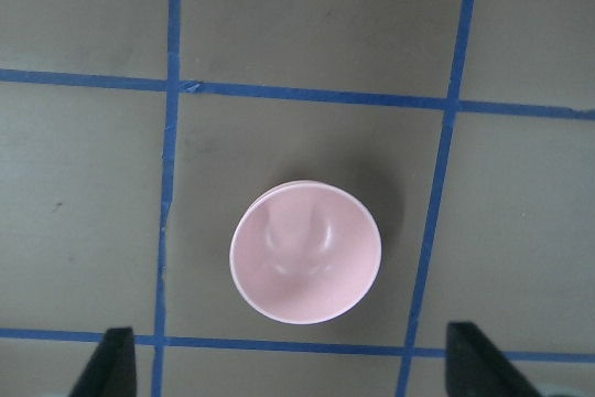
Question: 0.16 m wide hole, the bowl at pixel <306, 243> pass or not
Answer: yes

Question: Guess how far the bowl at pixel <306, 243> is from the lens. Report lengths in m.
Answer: around 0.46 m

